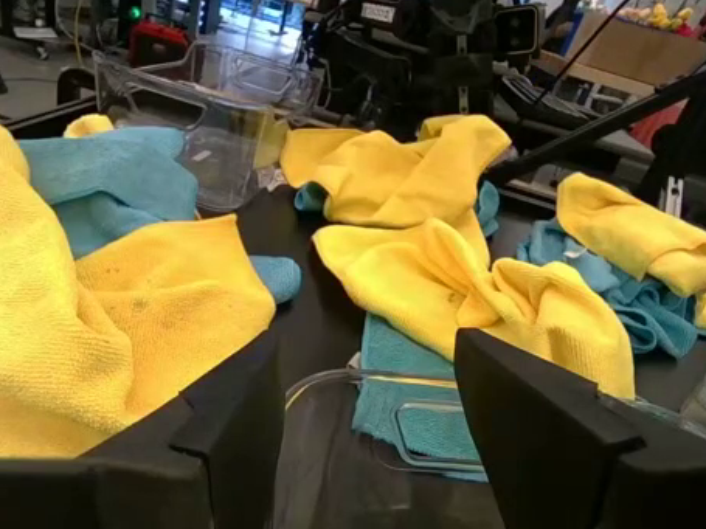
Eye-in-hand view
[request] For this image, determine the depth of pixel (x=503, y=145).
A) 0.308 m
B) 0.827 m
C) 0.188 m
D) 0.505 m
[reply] D) 0.505 m
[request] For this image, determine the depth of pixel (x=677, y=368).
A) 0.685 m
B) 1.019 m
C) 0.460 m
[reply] C) 0.460 m
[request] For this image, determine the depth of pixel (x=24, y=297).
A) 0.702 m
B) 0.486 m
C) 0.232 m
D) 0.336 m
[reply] C) 0.232 m
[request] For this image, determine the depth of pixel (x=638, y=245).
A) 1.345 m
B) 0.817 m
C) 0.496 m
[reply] C) 0.496 m
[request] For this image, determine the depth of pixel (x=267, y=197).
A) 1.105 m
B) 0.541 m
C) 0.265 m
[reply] B) 0.541 m
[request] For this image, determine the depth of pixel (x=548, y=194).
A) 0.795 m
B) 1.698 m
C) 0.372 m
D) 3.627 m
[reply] A) 0.795 m
